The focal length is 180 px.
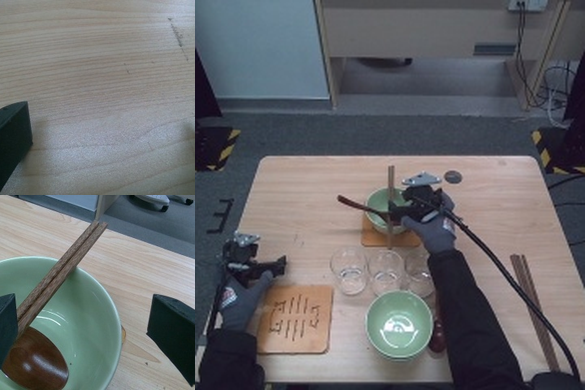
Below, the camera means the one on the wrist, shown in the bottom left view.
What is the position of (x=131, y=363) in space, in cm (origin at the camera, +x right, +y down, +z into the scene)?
(3.1, 6.8, 17.6)

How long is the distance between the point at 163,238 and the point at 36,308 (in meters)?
1.49

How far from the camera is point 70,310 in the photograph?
6.31 inches

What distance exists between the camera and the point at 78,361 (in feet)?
0.49

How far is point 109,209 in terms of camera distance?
5.183 feet

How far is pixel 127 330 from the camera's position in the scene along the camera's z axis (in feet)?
0.65

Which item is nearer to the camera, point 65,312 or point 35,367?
point 35,367

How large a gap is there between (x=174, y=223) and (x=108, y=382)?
1.75 meters

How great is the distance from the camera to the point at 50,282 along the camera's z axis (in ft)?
0.41

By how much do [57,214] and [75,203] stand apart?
123.5 centimetres

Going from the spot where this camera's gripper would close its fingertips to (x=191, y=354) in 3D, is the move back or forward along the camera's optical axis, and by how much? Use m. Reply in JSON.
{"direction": "back", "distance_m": 0.038}

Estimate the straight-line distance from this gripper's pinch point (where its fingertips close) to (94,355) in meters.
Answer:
0.05

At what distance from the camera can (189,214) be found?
1741 millimetres

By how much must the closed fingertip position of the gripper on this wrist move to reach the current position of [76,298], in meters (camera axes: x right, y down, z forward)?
(-0.008, -0.001, 0.041)

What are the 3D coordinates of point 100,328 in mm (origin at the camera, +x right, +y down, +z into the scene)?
(2, 27, 136)

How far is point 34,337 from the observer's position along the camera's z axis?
13.5 cm

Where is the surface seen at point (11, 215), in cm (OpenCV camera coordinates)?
(-15.2, -13.7, 29.2)

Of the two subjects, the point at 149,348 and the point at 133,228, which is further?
the point at 133,228

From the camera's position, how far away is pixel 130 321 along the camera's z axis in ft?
0.68

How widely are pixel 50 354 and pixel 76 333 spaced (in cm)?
3.1

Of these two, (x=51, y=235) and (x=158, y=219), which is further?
(x=158, y=219)

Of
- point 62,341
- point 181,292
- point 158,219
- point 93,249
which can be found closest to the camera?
point 62,341

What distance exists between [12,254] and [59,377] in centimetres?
18.2

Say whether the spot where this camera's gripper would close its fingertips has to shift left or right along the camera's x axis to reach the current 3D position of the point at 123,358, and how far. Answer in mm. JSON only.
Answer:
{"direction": "right", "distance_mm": 34}

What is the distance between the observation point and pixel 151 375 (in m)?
0.17

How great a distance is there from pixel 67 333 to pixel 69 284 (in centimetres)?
4.7

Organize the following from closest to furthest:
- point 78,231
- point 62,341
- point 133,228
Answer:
point 62,341 → point 78,231 → point 133,228
